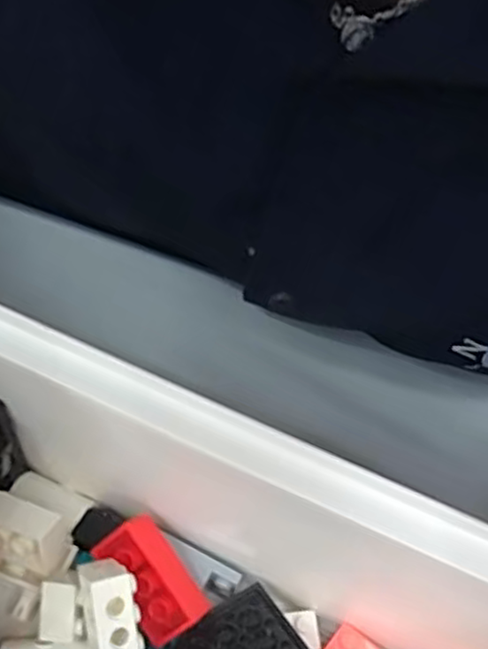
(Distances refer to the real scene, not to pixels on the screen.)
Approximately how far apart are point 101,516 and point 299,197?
0.361 feet

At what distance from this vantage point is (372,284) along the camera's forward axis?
0.22 meters

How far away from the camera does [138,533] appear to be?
0.18 metres

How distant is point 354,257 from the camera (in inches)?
8.40

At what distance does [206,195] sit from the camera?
22.3cm

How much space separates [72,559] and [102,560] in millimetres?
21

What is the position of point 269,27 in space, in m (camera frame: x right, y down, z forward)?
(0.007, -0.074, 0.185)

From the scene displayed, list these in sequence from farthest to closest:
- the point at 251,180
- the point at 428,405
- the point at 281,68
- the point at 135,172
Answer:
the point at 428,405
the point at 135,172
the point at 251,180
the point at 281,68

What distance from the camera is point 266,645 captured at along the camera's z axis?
171 mm

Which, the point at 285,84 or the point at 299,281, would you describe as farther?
the point at 299,281

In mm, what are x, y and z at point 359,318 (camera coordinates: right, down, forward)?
(38, -2, 230)

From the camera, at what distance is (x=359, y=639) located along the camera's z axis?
0.584ft

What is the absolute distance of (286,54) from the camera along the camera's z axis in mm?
186

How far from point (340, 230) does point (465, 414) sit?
93 mm

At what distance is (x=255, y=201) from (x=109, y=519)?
105 mm

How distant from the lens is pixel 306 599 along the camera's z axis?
188 mm

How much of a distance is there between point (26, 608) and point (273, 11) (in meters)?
0.17

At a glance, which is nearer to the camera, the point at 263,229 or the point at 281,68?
the point at 281,68

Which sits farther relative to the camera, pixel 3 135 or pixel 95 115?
pixel 3 135

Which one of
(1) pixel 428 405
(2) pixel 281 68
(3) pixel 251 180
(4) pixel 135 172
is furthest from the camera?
(1) pixel 428 405

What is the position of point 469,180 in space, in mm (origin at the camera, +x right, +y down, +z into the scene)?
(62, -39, 193)

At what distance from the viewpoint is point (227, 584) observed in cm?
18.5
